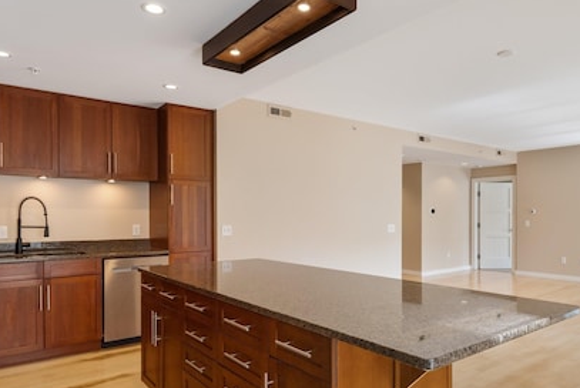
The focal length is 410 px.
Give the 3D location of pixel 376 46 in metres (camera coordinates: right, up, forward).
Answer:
(0.68, 1.14, 3.19)

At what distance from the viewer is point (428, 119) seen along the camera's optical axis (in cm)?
557

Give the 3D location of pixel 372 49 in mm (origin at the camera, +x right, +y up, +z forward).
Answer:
(661, 1134, 3252)

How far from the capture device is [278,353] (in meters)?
1.54

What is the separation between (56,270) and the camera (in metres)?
3.63

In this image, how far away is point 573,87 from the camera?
4.06 meters

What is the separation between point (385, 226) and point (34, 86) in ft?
14.7

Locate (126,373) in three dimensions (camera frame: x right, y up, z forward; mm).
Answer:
(-1282, -1417, 3289)

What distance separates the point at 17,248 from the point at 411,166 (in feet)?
22.1

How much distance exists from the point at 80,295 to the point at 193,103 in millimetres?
2056

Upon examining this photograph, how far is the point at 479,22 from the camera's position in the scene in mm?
2708

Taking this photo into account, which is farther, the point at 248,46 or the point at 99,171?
the point at 99,171

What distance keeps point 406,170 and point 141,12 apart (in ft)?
22.6

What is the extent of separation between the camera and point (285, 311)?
1516 millimetres

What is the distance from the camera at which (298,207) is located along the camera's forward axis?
16.8 ft

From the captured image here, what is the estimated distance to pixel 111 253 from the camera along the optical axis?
3933mm

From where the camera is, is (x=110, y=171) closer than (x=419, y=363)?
No

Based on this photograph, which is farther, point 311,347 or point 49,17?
point 49,17

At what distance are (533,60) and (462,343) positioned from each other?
3.10 metres

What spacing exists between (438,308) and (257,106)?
369 centimetres

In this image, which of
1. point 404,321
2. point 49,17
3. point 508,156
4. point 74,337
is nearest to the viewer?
point 404,321

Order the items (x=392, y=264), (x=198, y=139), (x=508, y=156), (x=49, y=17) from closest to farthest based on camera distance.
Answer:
1. (x=49, y=17)
2. (x=198, y=139)
3. (x=392, y=264)
4. (x=508, y=156)

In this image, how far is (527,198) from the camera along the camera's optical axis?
8138mm
